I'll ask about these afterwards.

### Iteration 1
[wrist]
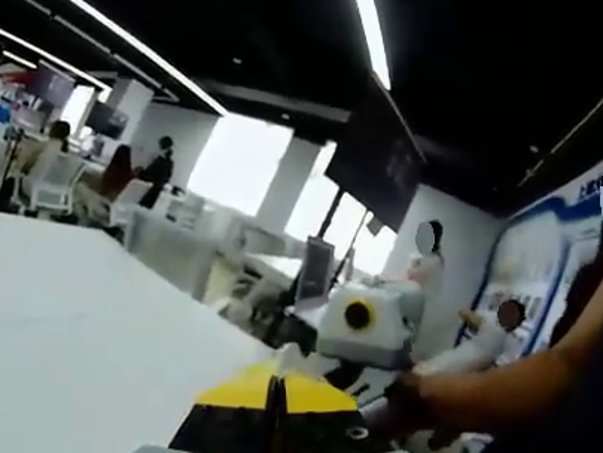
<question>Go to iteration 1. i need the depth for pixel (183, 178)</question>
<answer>5.5 m</answer>
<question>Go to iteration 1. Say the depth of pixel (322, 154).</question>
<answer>5.3 m</answer>

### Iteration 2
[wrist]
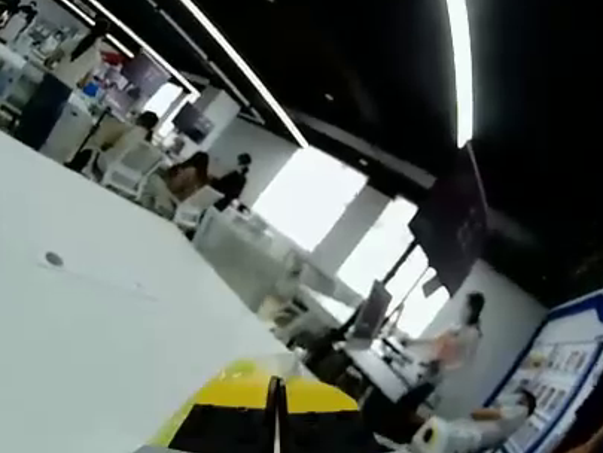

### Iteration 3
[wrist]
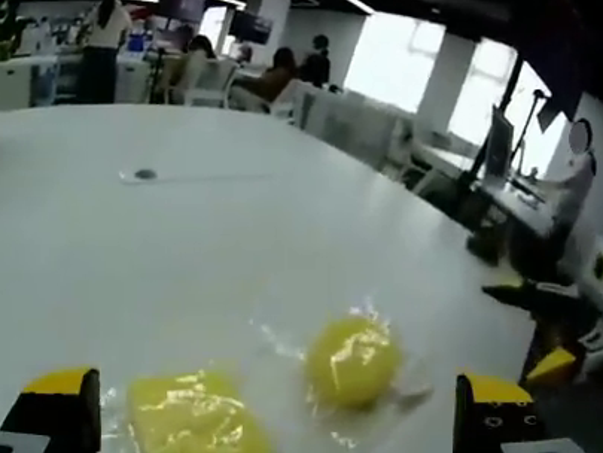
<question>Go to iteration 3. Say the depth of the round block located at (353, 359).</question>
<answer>0.2 m</answer>
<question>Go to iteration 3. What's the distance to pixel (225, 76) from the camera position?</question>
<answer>2.6 m</answer>
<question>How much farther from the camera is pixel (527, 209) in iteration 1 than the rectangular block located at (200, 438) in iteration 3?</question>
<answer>3.3 m</answer>
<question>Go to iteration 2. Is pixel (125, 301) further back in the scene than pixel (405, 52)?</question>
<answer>no</answer>
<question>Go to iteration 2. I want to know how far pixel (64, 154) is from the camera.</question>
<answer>2.4 m</answer>
